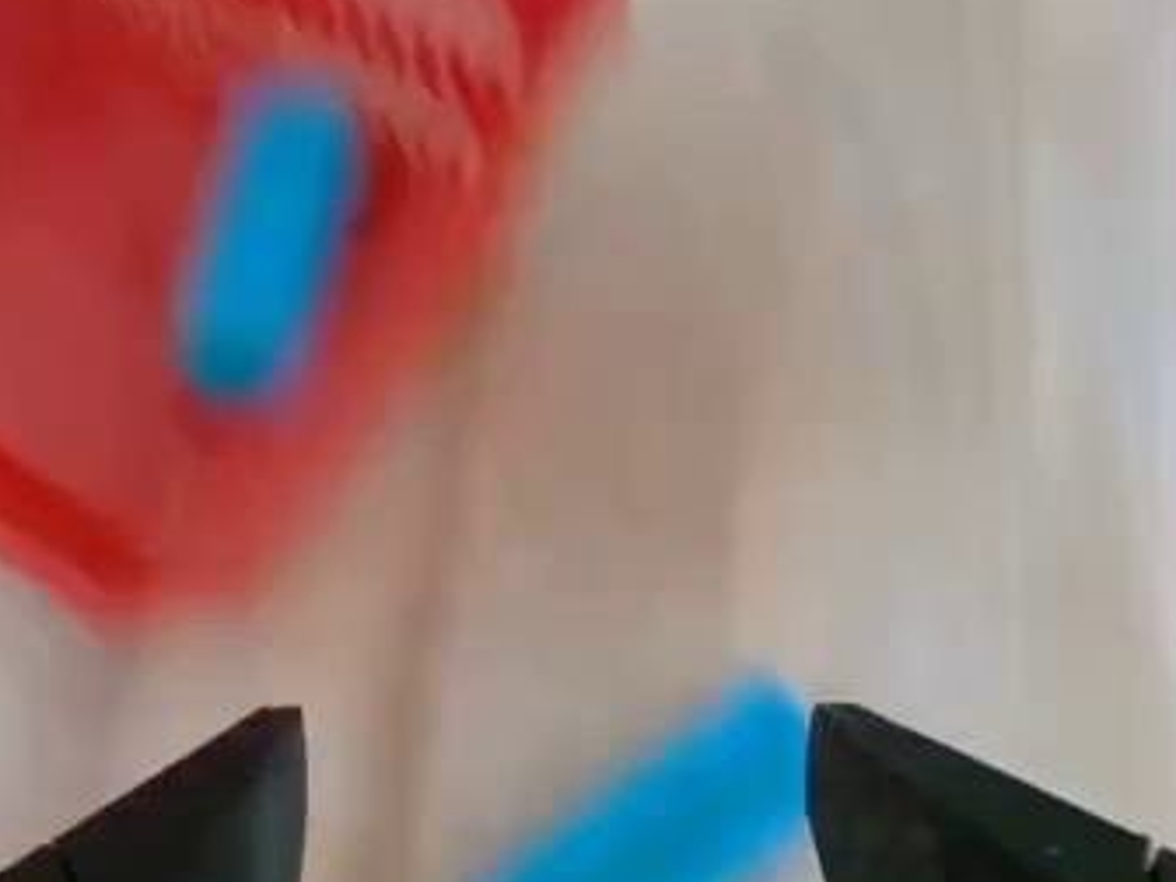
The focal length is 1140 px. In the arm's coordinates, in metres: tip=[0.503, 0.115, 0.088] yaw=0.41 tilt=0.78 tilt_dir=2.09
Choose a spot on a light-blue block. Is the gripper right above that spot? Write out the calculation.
Light-blue block: pixel (649, 845)
Going straight down, the gripper lands at: (565, 855)
Gap right in the image ≈ 0.012 m
Gap up in the image ≈ 0.001 m
Image right, in the arm's axes = (cos(yaw), sin(yaw)) = (cos(0.41), sin(0.41)) = (0.917, 0.399)
Image up, in the arm's axes = (-sin(yaw), cos(yaw)) = (-0.399, 0.917)
Move = gap right · image right + gap up · image up = 0.012 · (0.917, 0.399) + 0.001 · (-0.399, 0.917) = (0.011, 0.006) m
New position = tip + move = (0.503, 0.115) + (0.011, 0.006) = (0.514, 0.121) m
Length of the move = √(0.011² + 0.006²) = 0.013 m
Lined up (within 0.02 m)? 0.013 < 0.02, so yes
